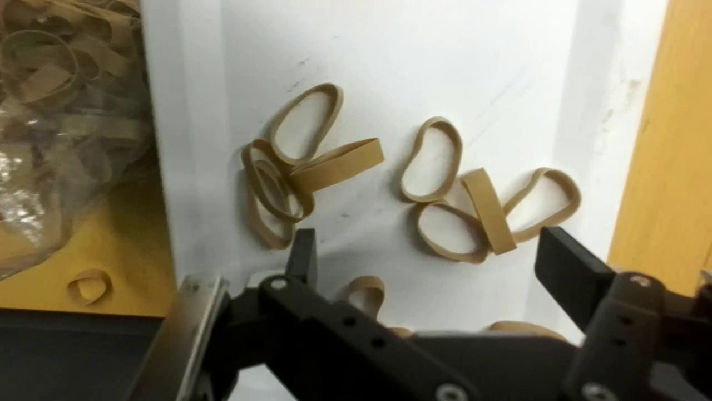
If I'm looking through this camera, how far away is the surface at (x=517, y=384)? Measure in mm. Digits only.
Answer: 79
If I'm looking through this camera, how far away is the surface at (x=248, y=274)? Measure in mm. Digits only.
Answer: 267
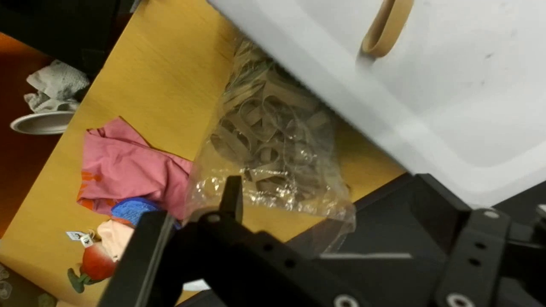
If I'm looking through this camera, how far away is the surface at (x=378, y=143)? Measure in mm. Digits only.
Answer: 299
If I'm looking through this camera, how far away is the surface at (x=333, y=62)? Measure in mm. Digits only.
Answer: 252
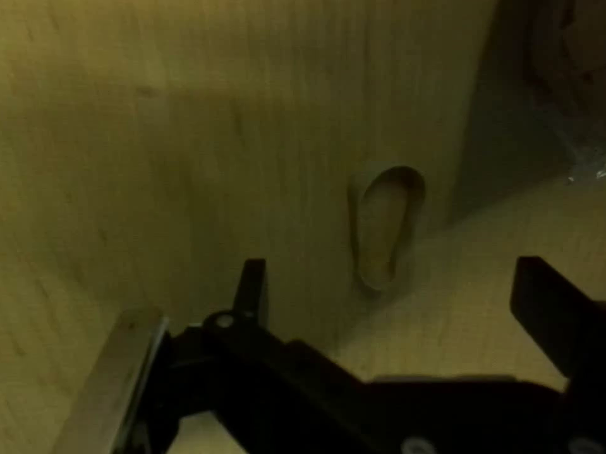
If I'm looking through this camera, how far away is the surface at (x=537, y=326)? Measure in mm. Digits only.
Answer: 143
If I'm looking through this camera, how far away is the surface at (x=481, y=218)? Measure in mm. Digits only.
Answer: 181
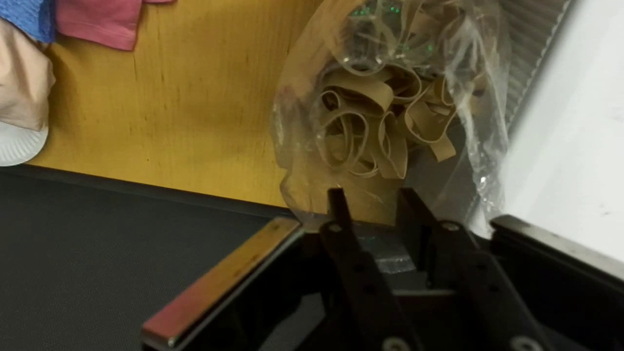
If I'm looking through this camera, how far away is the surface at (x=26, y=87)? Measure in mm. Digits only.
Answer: 359
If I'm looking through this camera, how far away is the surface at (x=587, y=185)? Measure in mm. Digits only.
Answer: 253
